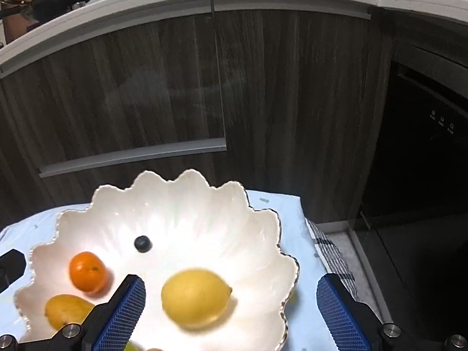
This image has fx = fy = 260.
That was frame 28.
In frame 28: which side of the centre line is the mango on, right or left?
left
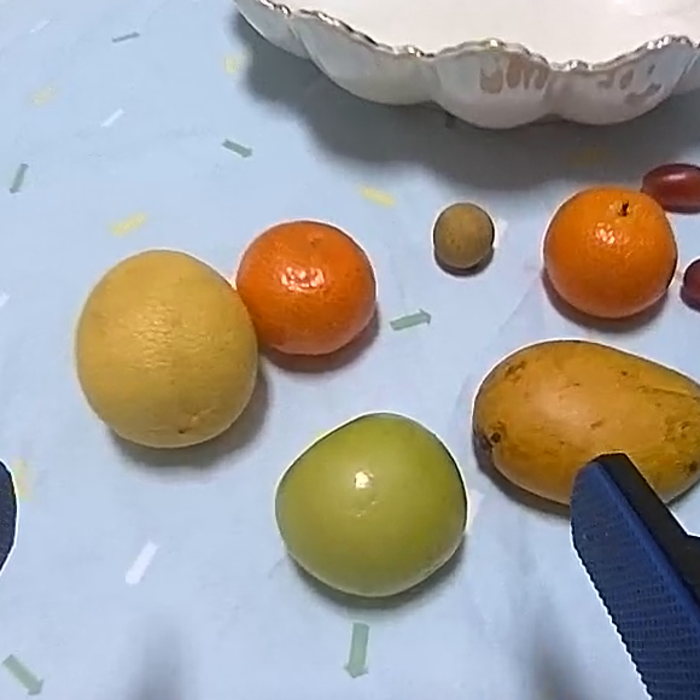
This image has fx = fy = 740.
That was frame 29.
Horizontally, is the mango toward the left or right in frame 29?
right
